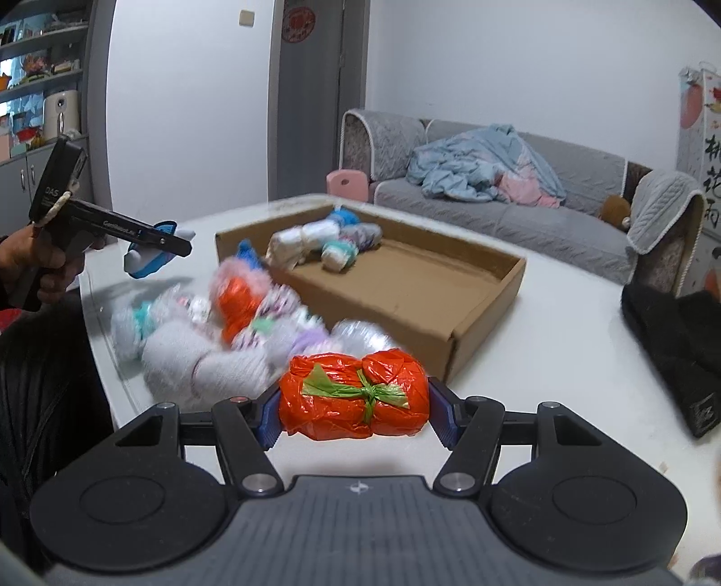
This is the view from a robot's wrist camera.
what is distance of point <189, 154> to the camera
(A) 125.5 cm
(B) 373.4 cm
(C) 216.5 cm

(A) 125.5 cm

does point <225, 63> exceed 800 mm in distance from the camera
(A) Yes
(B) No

(A) Yes

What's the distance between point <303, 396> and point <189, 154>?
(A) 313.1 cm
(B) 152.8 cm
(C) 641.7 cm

(B) 152.8 cm

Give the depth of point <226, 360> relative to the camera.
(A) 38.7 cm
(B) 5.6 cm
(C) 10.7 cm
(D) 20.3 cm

(D) 20.3 cm

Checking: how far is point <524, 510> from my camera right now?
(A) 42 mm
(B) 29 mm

(A) 42 mm

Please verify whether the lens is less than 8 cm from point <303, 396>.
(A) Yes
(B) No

(B) No

